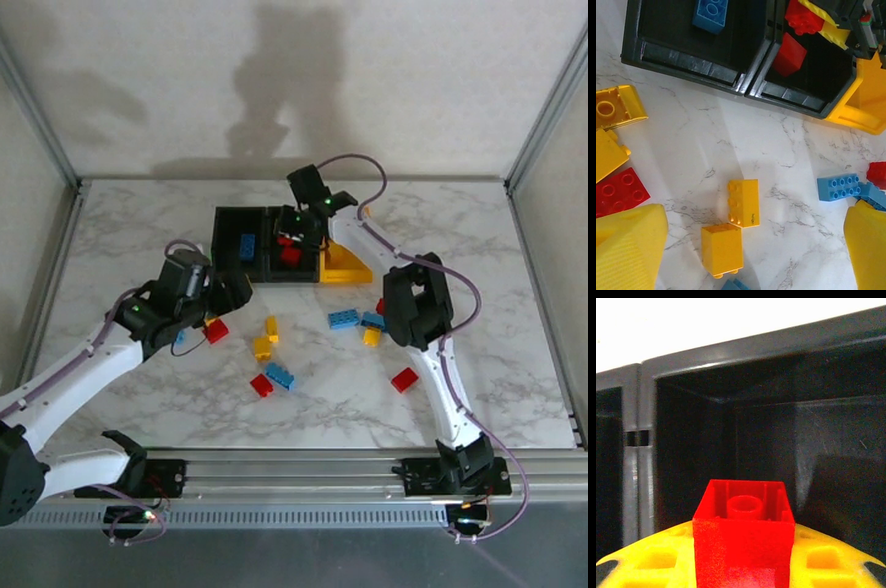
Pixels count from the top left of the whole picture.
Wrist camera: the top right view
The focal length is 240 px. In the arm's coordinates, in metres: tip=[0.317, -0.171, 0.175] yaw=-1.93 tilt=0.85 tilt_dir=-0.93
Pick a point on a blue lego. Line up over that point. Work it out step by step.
Blue lego: at (711, 12)
Where the gripper would land: (668, 196)
Offset right in the picture ~ 0.025 m
Offset up in the picture ~ 0.197 m
Picture right, in the arm's axes = (cos(yaw), sin(yaw)) = (cos(-1.93), sin(-1.93)) = (-0.352, -0.936)
Picture up, in the arm's axes = (-sin(yaw), cos(yaw)) = (0.936, -0.352)
Move = offset right * picture right + offset up * picture up = 0.025 * (-0.352, -0.936) + 0.197 * (0.936, -0.352) = (0.176, -0.093) m
Goal = tip + move = (0.317, -0.171) + (0.176, -0.093) = (0.493, -0.264) m
Length of the move = sqrt(0.176**2 + (-0.093)**2) = 0.199 m
Lined up before the move (within 0.02 m)? 0.199 >= 0.02, so no
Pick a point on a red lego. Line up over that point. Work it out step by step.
Red lego: at (791, 55)
Where the gripper would land: (668, 196)
Offset right in the picture ~ 0.125 m
Offset up in the picture ~ 0.170 m
Picture right, in the arm's axes = (cos(yaw), sin(yaw)) = (cos(-1.93), sin(-1.93)) = (-0.352, -0.936)
Picture up, in the arm's axes = (-sin(yaw), cos(yaw)) = (0.936, -0.352)
Move = offset right * picture right + offset up * picture up = 0.125 * (-0.352, -0.936) + 0.170 * (0.936, -0.352) = (0.115, -0.177) m
Goal = tip + move = (0.317, -0.171) + (0.115, -0.177) = (0.432, -0.348) m
Length of the move = sqrt(0.115**2 + (-0.177)**2) = 0.211 m
Lined up before the move (within 0.02 m)? 0.211 >= 0.02, so no
